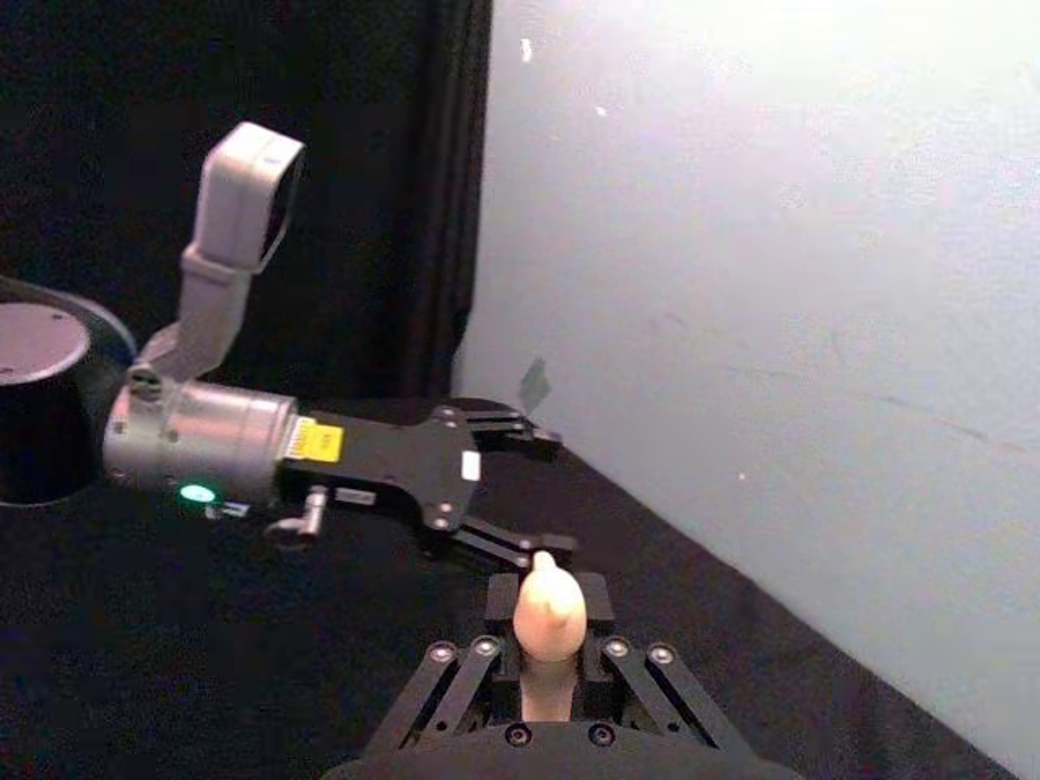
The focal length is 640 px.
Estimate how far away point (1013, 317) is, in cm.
36.1
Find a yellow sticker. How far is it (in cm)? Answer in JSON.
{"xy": [317, 441], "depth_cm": 31.9}
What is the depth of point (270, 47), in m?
0.783
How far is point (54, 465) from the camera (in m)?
0.289
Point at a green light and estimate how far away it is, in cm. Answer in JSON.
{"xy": [197, 493], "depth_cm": 30.3}
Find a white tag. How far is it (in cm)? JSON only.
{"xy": [468, 465], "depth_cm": 33.1}
